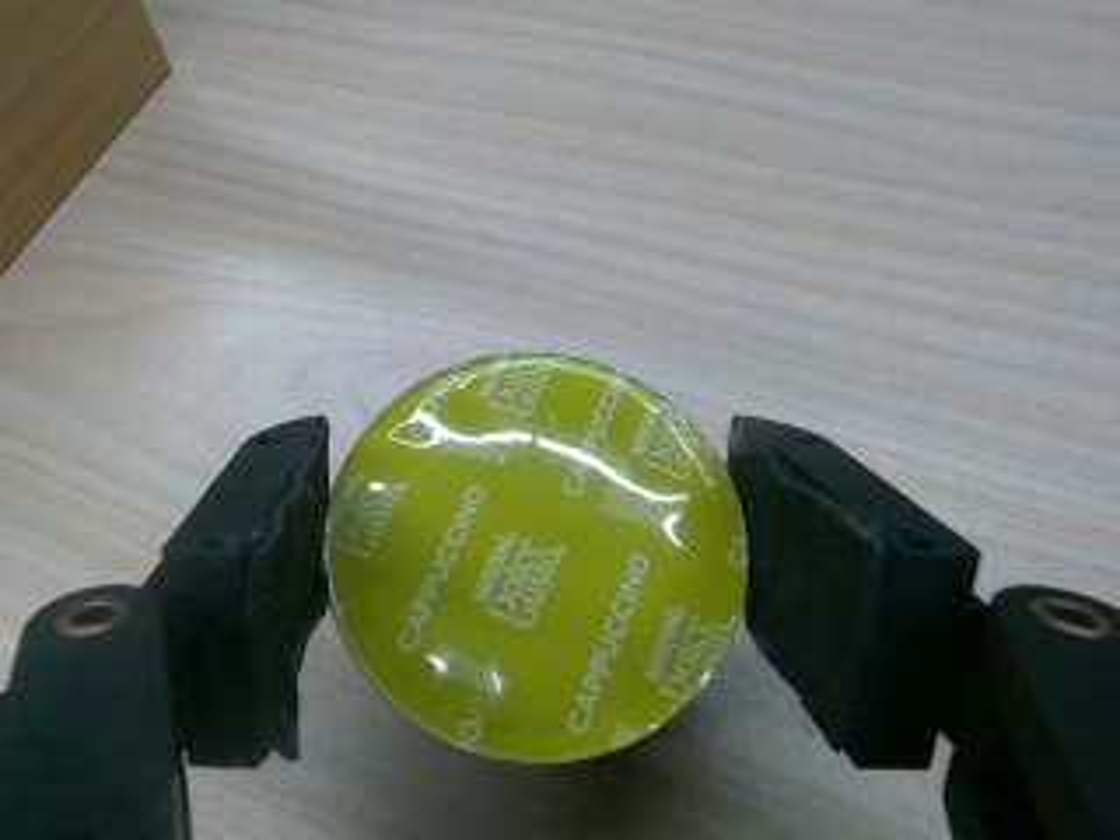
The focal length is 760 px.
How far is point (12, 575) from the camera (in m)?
0.136
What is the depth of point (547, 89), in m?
0.190
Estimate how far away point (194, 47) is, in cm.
20.7
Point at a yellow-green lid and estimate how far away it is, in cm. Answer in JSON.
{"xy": [537, 533], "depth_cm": 8.1}
